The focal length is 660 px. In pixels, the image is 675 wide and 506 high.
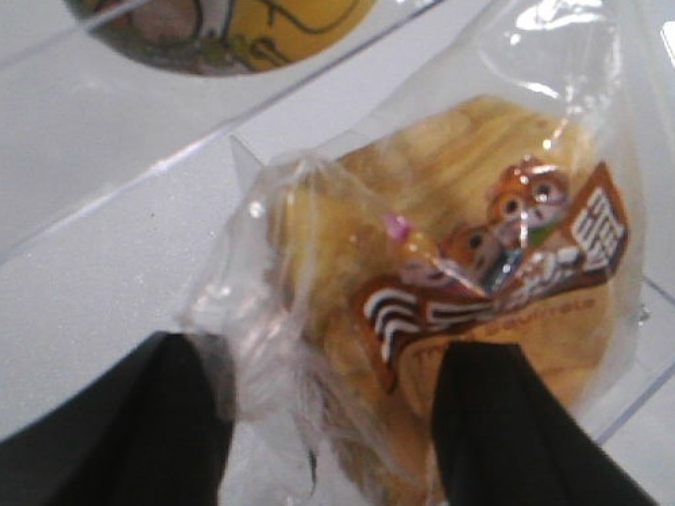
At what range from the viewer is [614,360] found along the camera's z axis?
0.162 metres

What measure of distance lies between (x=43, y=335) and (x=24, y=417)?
3.8 centimetres

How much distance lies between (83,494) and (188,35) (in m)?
0.073

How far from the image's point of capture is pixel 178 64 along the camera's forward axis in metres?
0.119

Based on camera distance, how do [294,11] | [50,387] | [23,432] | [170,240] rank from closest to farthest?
1. [23,432]
2. [294,11]
3. [50,387]
4. [170,240]

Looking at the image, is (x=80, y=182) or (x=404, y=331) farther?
(x=80, y=182)

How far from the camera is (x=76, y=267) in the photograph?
0.323m

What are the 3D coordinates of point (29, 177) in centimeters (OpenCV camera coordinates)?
(-16.3, -4.0, 35.1)

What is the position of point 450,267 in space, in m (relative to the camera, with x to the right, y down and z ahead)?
(0.020, 0.003, 0.115)

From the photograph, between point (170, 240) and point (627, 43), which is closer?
point (170, 240)

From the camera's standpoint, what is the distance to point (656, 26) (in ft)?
1.354

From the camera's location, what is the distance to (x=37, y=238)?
0.331 metres

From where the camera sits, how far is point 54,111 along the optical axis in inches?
14.74

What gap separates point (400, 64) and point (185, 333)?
0.305 metres

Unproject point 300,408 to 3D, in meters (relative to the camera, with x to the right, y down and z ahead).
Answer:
(-0.007, 0.029, 0.125)

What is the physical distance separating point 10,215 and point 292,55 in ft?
0.884

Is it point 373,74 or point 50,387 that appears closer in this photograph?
point 50,387

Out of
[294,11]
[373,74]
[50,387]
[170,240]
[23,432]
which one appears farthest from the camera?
[373,74]

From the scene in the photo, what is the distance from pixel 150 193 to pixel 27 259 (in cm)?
6.6

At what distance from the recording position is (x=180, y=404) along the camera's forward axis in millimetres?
98

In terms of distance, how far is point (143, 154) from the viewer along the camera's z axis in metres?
0.359

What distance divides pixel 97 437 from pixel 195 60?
6.7 cm

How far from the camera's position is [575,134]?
133 millimetres
